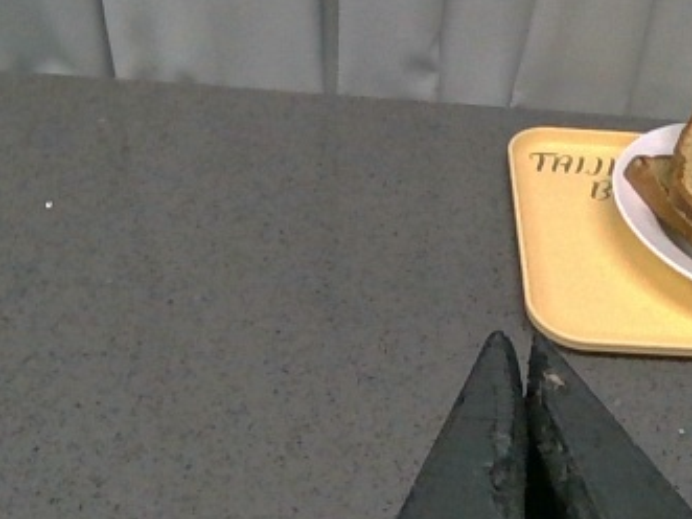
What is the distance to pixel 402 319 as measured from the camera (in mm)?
482

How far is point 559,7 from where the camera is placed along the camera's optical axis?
0.603 meters

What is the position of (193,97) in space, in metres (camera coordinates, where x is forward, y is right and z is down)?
(0.684, -0.122, -0.132)

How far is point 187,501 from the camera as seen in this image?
15.32 inches

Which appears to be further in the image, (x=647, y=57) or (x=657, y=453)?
(x=647, y=57)

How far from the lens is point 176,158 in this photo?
0.614 metres

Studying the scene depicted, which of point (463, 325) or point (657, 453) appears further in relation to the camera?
point (463, 325)

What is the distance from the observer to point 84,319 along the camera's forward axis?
1.585ft

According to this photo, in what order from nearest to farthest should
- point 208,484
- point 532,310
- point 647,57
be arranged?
point 208,484 < point 532,310 < point 647,57

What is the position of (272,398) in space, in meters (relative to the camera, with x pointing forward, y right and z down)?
(0.436, -0.036, 0.070)

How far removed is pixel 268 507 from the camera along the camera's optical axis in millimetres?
386

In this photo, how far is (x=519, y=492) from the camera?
0.075 m

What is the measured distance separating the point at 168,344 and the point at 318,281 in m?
0.095

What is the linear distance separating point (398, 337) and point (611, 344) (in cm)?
11.8

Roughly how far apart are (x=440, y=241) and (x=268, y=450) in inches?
7.55

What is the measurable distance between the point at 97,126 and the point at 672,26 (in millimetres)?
448

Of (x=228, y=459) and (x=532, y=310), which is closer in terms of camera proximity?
(x=228, y=459)

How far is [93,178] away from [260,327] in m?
0.194

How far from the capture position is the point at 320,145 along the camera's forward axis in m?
0.630

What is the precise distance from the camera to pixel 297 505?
38.7cm

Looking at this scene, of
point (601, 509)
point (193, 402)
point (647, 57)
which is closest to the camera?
point (601, 509)

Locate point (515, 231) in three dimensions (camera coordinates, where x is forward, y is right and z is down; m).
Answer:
(0.548, 0.113, -0.019)
